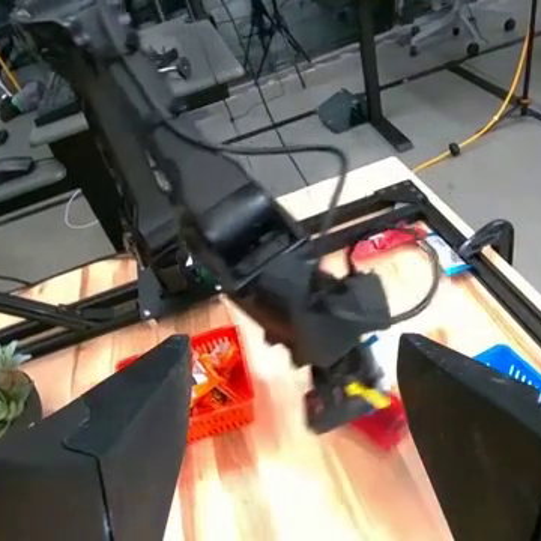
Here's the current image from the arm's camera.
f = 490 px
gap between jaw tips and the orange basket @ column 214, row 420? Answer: 42.9 centimetres
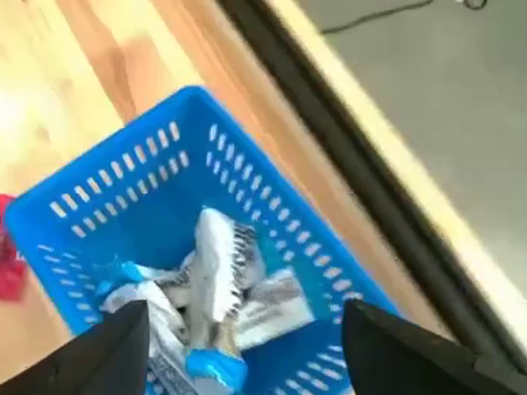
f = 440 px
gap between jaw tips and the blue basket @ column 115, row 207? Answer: 15.1 centimetres
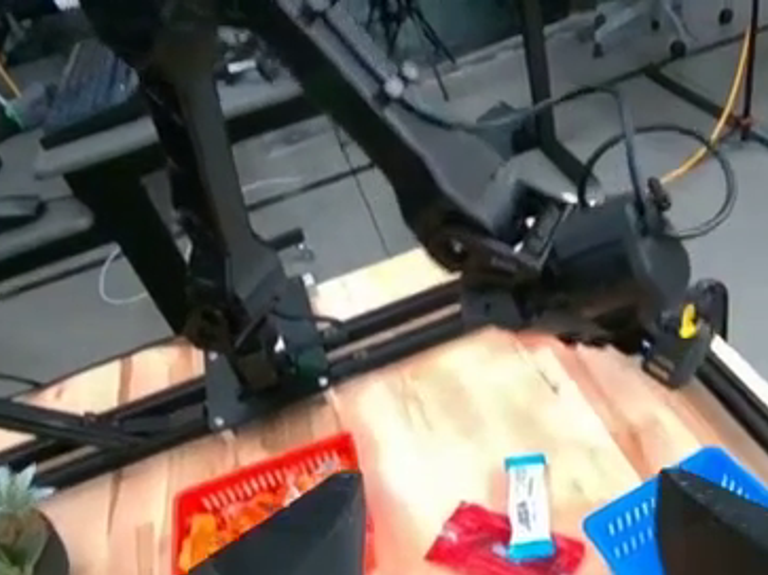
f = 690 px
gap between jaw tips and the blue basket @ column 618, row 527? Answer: 39.3 centimetres
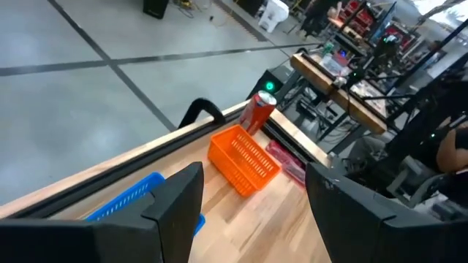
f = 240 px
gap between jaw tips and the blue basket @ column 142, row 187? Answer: 30.0 centimetres
